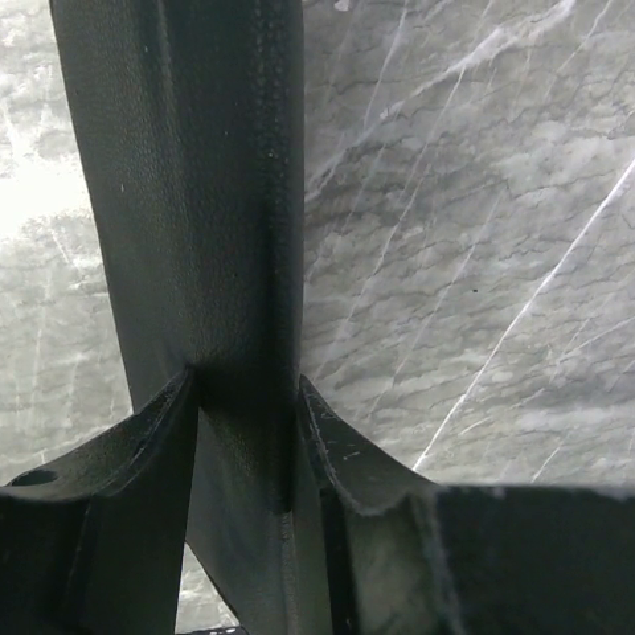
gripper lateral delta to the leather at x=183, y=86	Left by 13 mm
